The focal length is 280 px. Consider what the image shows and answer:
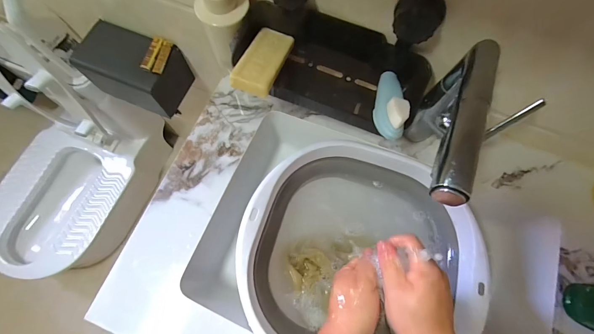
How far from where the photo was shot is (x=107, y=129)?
0.932 metres

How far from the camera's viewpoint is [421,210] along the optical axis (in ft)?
1.616

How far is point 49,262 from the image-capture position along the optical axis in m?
0.956

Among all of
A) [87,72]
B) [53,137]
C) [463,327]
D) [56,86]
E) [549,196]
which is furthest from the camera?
[53,137]

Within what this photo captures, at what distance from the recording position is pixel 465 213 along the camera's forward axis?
438 mm

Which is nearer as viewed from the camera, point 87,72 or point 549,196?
point 549,196

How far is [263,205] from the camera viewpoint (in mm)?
420

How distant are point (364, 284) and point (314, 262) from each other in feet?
0.568

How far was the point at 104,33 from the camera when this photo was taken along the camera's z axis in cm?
61.8

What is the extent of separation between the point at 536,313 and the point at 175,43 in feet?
2.639

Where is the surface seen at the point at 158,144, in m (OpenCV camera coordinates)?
(-0.571, -0.091, 1.167)

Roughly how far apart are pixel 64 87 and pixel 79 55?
0.209m

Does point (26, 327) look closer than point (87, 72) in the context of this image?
No

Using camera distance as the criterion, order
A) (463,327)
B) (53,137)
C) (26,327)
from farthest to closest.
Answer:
1. (26,327)
2. (53,137)
3. (463,327)

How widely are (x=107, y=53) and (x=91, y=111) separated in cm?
29.6

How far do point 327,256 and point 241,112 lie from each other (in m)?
0.283

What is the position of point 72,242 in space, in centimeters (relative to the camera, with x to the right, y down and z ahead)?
(-77.2, 26.2, 97.7)

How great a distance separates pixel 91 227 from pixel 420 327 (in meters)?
1.104

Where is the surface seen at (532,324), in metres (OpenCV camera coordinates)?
(0.348, 0.233, 0.419)

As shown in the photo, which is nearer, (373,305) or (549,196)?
(373,305)

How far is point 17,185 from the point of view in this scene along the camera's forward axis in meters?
0.982

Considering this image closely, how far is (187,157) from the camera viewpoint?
461mm

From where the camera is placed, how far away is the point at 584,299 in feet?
1.224
